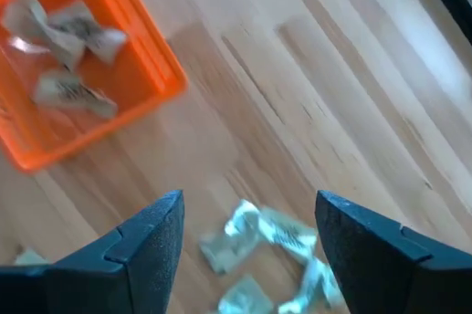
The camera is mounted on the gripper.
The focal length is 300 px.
**Question:** Sharing only one half of the picture, right or left, which half would mostly leave out the stray packet located at <61, 91>?
A. left B. right
**Answer:** B

**Question:** Suppose the photo fades out column by column, beginning on the left. Is the orange bin located at <41, 132> gone before the middle of the picture?
A. no B. yes
**Answer:** B

**Question:** In a horizontally flipped, selfie-style version of this photo, is the orange bin located at <41, 132> on the left or right?
A. left B. right
**Answer:** B

